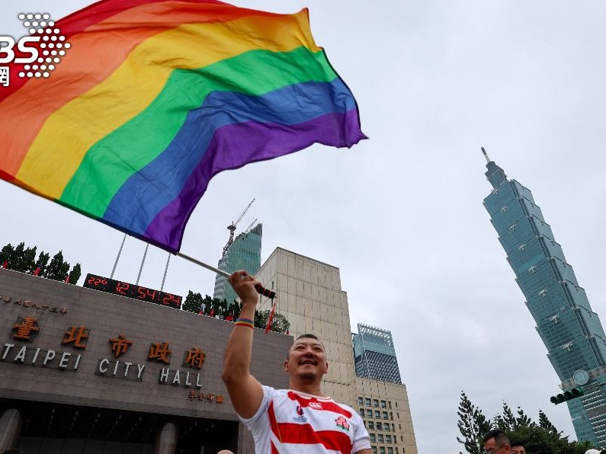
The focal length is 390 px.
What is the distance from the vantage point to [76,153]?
3.44 meters

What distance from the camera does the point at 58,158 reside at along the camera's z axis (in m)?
3.35

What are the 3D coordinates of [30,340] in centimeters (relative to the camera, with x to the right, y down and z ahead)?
(-1187, 496, 1730)

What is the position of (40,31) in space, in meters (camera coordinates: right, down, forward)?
(-2.39, -1.78, 3.61)

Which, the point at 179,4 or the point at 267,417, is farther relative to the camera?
the point at 179,4

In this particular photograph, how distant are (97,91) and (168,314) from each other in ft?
66.0

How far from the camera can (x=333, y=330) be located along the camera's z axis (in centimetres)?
4889

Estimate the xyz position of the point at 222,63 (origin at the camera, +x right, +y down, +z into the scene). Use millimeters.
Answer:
(-880, -1809, 4310)

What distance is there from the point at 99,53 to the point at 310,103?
2208mm

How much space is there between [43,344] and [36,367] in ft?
3.24

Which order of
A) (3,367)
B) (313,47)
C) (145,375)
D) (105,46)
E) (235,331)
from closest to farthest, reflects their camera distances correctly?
(235,331)
(105,46)
(313,47)
(3,367)
(145,375)

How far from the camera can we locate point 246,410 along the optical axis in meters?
2.08

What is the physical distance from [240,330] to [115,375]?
1954 centimetres

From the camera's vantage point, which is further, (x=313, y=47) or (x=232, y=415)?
(x=232, y=415)

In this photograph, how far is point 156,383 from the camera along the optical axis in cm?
1941

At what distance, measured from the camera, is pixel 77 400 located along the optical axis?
1725cm

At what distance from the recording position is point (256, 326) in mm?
27295

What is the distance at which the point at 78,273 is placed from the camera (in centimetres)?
2115

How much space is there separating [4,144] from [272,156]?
7.51ft

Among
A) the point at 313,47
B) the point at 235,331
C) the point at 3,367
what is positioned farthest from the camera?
the point at 3,367

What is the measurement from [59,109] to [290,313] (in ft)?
147

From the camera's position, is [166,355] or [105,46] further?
[166,355]

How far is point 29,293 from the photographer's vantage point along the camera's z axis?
1846 cm
